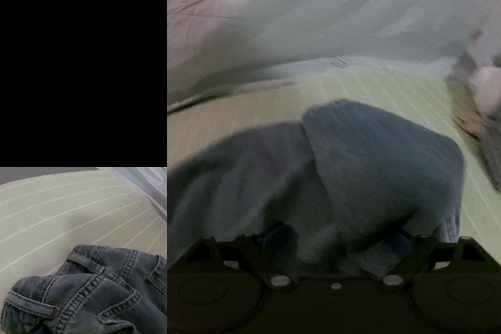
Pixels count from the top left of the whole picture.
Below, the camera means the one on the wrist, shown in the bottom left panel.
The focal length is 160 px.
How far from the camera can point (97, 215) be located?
12.74 inches

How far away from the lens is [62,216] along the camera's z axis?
280mm

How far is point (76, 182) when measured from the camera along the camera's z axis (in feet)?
1.22

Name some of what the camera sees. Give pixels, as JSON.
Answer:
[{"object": "jeans", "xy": [100, 294]}]

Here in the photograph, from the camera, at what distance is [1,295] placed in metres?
0.17

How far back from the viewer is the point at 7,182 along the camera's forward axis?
0.29m

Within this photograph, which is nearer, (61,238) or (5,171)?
(61,238)

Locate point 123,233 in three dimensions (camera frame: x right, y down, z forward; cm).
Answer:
(8.1, -3.6, 32.5)

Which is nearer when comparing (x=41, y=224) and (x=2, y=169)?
(x=41, y=224)

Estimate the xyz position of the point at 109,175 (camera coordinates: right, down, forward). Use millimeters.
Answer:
(84, -251, 487)

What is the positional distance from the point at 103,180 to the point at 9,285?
1.280 ft

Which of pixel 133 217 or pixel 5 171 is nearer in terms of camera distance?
pixel 5 171

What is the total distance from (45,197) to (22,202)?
0.05 meters

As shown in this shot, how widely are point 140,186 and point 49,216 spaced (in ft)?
1.17

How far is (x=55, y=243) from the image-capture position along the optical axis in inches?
9.44

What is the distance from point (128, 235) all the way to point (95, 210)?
8.5 cm

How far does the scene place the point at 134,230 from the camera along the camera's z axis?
353 mm

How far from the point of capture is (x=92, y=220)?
1.007ft
